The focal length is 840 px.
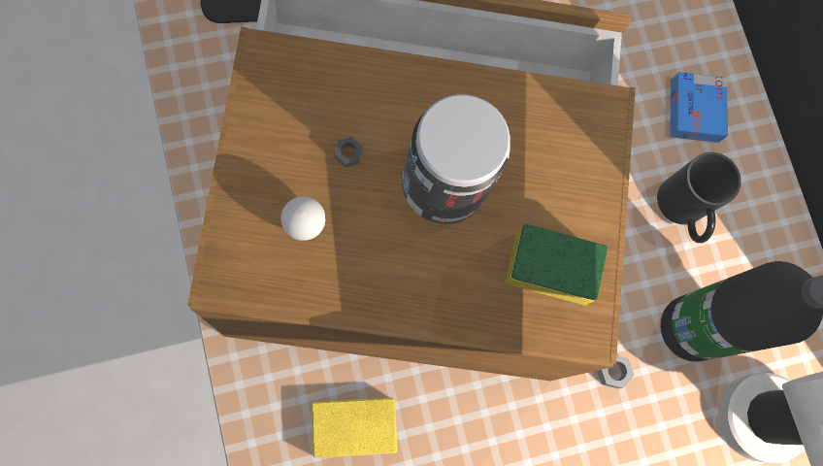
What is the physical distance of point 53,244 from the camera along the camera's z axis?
1908mm

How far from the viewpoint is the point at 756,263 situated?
113.8 cm

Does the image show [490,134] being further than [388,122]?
No

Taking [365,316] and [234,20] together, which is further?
[234,20]

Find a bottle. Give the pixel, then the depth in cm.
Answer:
(744, 313), 87.9 cm

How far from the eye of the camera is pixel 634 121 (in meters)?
1.17

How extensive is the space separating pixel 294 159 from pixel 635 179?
517mm

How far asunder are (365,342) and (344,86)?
0.27 m

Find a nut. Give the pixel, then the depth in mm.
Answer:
(623, 378), 1071 mm

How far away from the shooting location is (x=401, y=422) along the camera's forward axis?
1.05 m

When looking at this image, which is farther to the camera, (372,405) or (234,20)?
(234,20)

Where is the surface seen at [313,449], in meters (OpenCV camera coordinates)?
(-0.116, 0.259, 1.007)

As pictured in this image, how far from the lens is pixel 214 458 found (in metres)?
1.83

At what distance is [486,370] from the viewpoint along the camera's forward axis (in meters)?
1.05

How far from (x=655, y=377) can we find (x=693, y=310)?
0.423 feet

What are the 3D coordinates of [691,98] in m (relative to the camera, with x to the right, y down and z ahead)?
(0.383, -0.184, 1.153)

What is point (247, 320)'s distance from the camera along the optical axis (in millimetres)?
849

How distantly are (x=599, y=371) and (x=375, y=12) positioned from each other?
52.5 cm

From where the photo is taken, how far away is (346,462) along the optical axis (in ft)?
3.40
